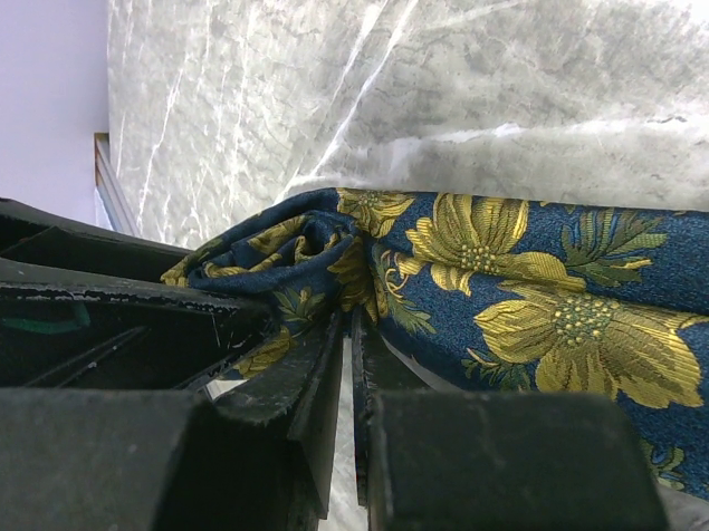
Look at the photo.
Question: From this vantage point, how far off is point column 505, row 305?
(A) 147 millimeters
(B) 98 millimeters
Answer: (B)

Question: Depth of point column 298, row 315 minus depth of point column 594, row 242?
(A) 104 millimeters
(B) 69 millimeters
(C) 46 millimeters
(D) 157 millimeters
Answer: (C)

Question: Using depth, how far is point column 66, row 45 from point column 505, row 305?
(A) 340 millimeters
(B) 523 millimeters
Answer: (B)

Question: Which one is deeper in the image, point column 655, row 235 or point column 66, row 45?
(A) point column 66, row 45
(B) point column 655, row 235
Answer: (A)

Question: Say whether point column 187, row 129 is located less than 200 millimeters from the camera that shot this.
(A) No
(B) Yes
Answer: (A)

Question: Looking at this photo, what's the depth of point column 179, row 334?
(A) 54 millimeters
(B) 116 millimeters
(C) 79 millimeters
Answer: (B)

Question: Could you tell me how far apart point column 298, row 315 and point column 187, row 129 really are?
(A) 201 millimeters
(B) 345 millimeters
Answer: (A)

